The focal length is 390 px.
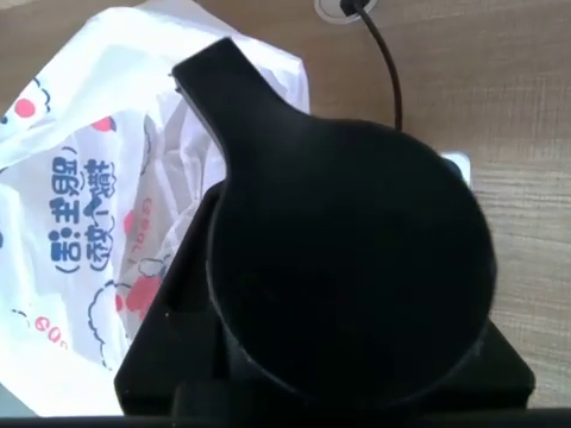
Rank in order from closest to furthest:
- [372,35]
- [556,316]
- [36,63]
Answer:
1. [556,316]
2. [372,35]
3. [36,63]

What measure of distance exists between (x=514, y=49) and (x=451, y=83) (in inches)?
1.65

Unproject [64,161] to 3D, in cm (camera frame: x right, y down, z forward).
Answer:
(-19.8, -4.8, 33.1)

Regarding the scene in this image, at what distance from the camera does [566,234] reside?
23.4 cm

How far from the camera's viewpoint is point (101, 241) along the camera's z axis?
0.337m

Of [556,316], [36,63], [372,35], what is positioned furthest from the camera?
[36,63]

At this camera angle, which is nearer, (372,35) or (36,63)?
(372,35)

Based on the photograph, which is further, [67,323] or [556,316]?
[67,323]

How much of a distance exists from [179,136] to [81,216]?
0.116 meters

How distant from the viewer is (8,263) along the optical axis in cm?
28.4

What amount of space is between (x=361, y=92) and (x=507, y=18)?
105 millimetres

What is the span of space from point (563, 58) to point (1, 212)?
41.8 centimetres

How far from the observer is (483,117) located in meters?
0.264

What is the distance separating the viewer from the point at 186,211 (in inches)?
13.71

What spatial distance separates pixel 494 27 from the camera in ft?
0.886

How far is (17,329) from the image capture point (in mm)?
253

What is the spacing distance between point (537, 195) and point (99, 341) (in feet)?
1.118

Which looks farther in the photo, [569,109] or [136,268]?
[136,268]

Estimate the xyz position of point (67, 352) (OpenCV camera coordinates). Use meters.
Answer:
(-0.167, 0.106, 0.282)

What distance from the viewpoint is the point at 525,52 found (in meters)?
0.260

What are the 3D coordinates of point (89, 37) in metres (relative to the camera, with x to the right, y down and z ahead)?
(-0.141, -0.127, 0.265)

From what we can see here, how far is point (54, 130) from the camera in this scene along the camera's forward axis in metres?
0.286

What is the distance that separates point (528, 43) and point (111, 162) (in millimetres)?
341
